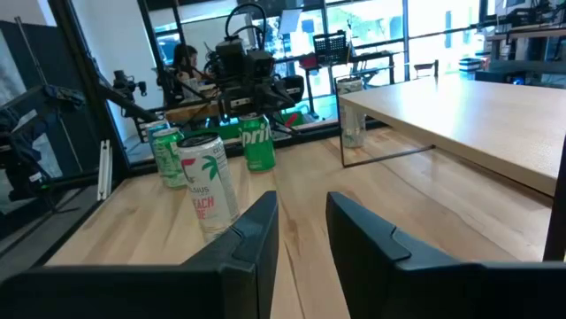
* **the lid at [197, 140] offset from gripper (L/R):** Left by 113 millimeters.
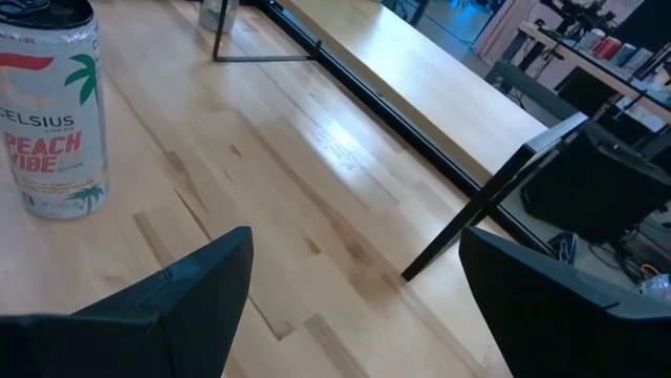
* **the black-topped can at [52, 114] offset from gripper (L/R):** Left by 173 millimeters.
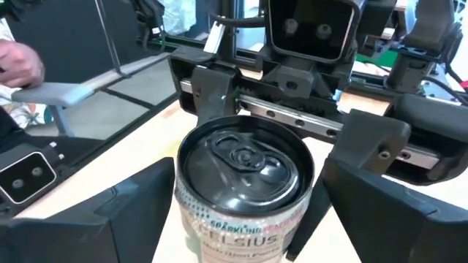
* **the black-topped can at [246, 161] offset from gripper (L/R):** Left by 5 millimeters.
